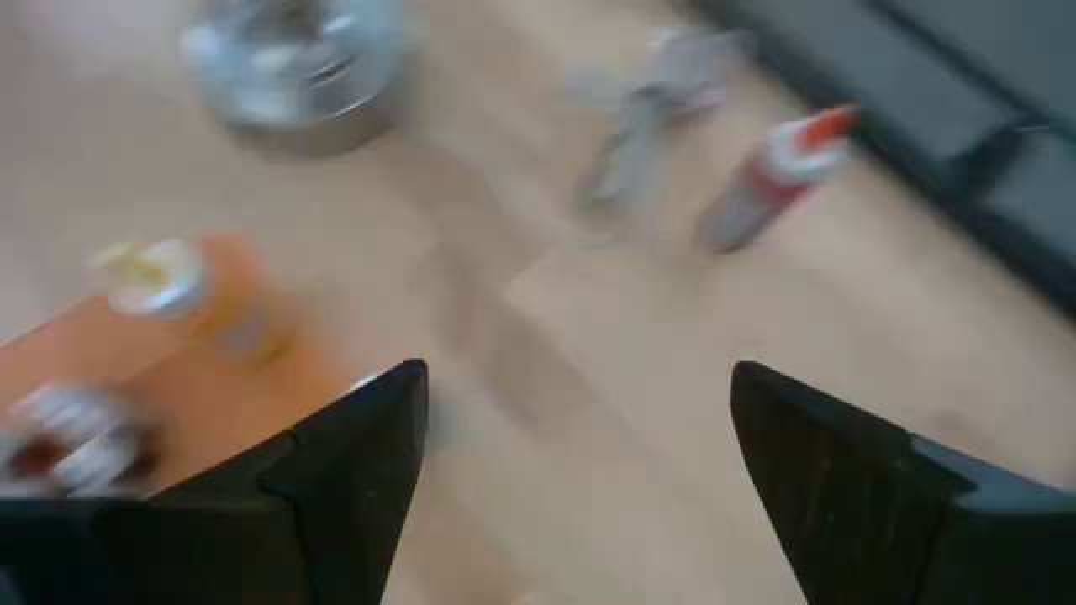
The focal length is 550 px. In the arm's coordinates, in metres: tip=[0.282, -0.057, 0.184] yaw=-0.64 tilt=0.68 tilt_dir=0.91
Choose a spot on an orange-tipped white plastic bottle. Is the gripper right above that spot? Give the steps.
Orange-tipped white plastic bottle: at (794, 162)
Going straight down, the gripper lands at: (551, 452)
Offset right in the image ≈ 0.113 m
Offset up in the image ≈ 0.126 m
Image right, in the arm's axes = (cos(yaw), sin(yaw)) = (cos(-0.64), sin(-0.64)) = (0.802, -0.597)
Image up, in the arm's axes = (-sin(yaw), cos(yaw)) = (0.597, 0.802)
Move = offset right × image right + offset up × image up = 0.113 × (0.802, -0.597) + 0.126 × (0.597, 0.802) = (0.166, 0.034) m
Goal = tip + move = (0.282, -0.057) + (0.166, 0.034) = (0.448, -0.023) m
Distance to move = √(0.166² + 0.034²) = 0.169 m
Lined up (within 0.02 m)? 0.169 ≥ 0.02, so no
